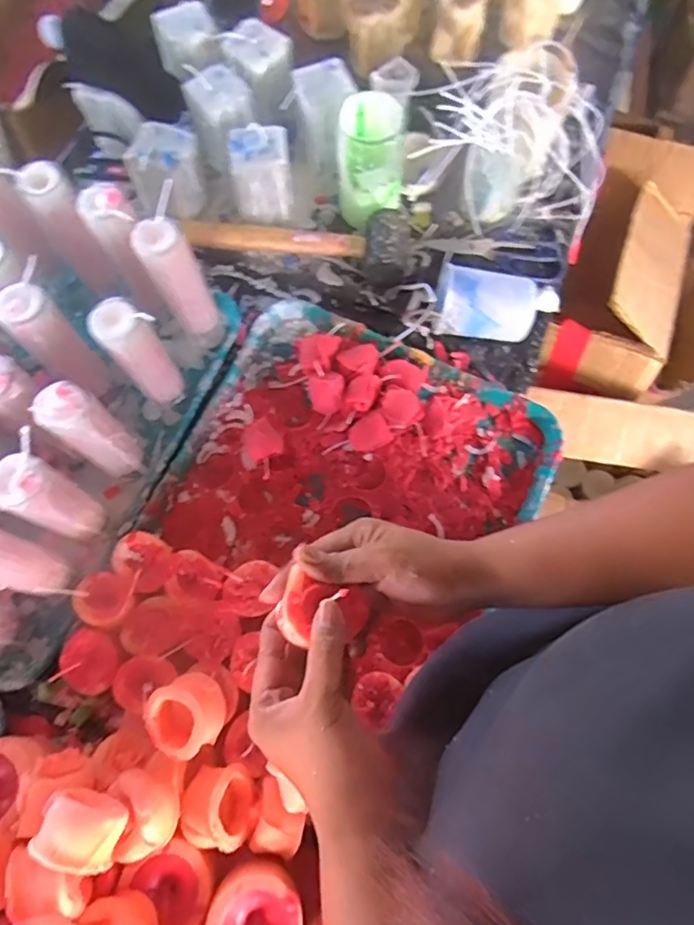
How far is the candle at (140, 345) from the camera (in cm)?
53.3
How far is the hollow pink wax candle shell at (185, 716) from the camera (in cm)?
45.6
